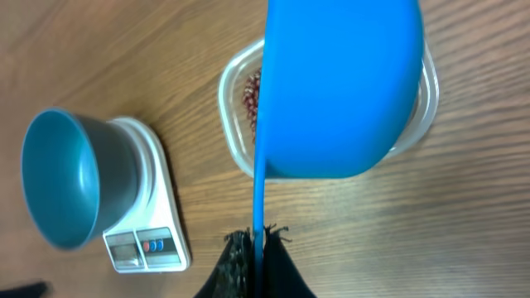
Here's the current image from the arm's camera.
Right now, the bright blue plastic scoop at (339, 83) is 6.1 cm from the gripper tips.
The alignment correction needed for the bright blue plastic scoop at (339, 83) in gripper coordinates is 2.3 cm right and 5.6 cm up.
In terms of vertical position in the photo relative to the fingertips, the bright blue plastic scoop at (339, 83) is further up.
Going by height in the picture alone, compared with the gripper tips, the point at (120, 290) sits lower.
